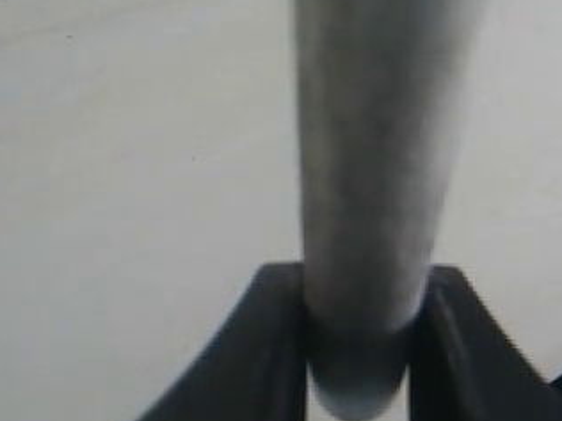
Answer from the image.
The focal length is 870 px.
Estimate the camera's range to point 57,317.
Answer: 0.279 m
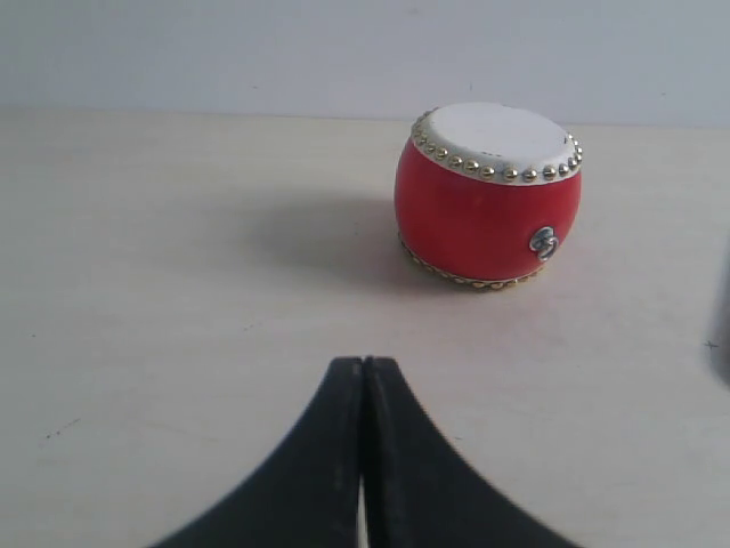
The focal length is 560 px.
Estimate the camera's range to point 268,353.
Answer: 0.355 m
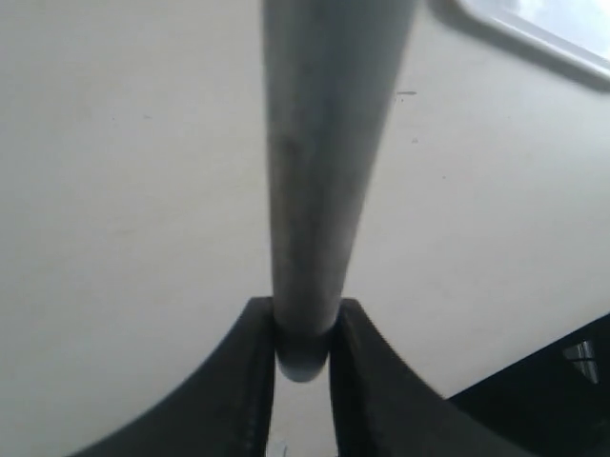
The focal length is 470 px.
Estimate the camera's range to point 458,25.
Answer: 0.317 m
